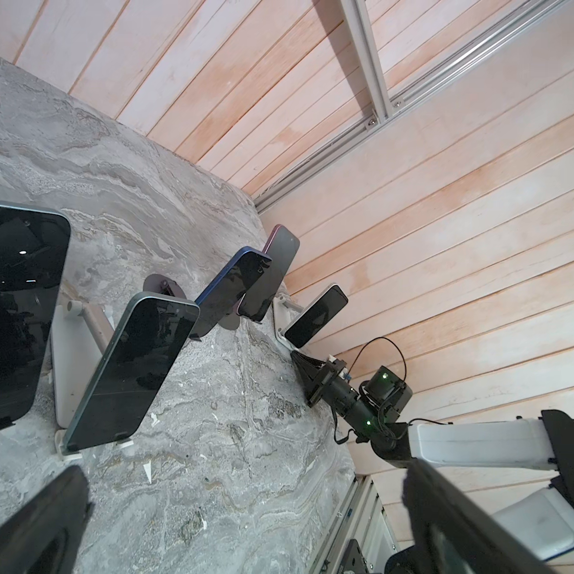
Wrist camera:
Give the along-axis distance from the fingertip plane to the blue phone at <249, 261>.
about 29.2 centimetres
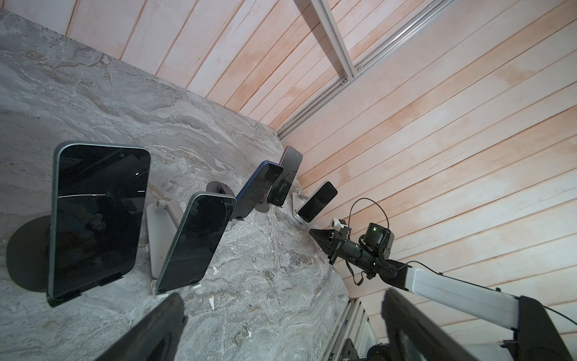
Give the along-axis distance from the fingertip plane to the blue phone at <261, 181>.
about 30.1 centimetres
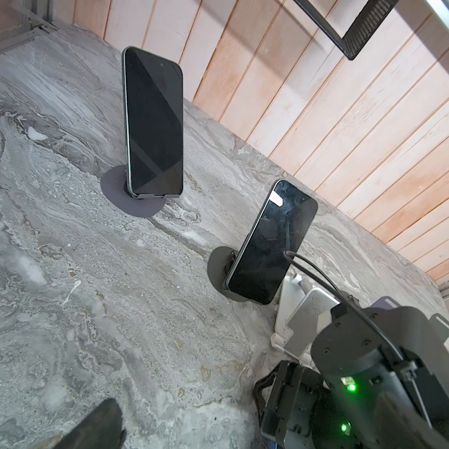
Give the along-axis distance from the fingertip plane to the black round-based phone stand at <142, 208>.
about 30.3 centimetres
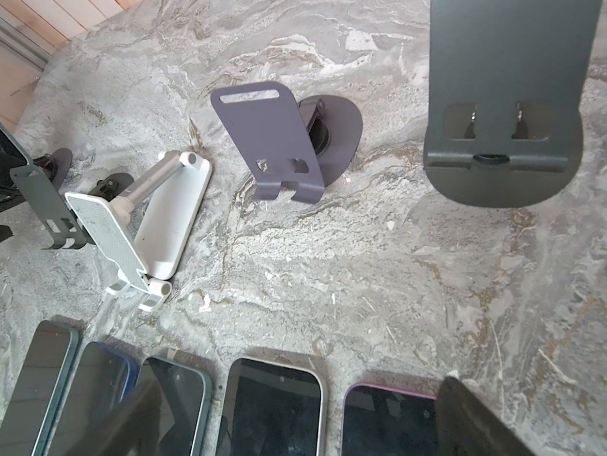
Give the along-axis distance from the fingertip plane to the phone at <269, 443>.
about 5.1 centimetres
